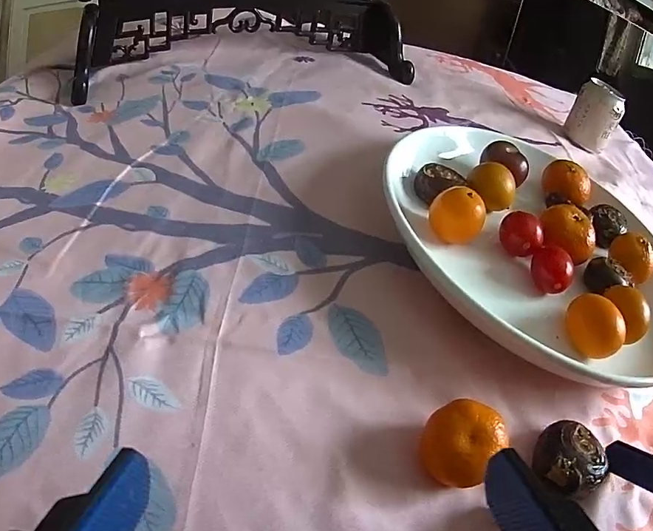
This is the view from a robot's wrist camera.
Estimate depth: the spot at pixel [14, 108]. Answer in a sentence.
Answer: It's about 35.6cm away.
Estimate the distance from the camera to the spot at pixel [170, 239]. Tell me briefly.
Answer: Estimated at 25.8cm.
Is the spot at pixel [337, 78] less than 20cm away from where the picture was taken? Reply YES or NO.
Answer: NO
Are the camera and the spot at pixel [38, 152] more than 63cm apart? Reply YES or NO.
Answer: NO
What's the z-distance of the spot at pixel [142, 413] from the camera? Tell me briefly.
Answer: About 17.6cm from the camera.
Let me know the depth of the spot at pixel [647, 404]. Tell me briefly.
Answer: Approximately 22.9cm.
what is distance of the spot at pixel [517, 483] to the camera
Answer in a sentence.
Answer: The camera is 9.1cm from the spot at pixel [517, 483].
